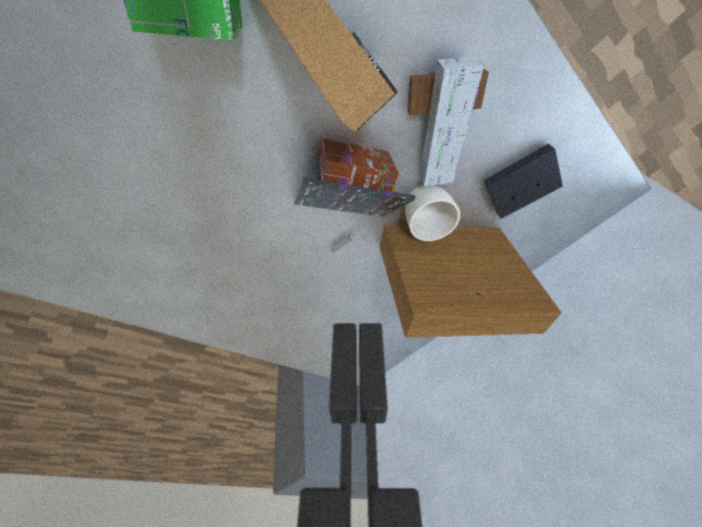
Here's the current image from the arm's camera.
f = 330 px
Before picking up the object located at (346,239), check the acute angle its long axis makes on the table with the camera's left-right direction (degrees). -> 40°
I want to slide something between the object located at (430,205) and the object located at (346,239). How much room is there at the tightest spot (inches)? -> 3.2 inches
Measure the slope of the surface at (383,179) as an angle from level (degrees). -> 0°
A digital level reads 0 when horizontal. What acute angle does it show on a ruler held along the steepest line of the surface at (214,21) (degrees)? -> 0°
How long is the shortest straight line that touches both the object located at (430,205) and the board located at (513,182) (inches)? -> 2.2 inches
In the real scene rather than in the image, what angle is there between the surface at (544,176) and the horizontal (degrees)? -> 0°
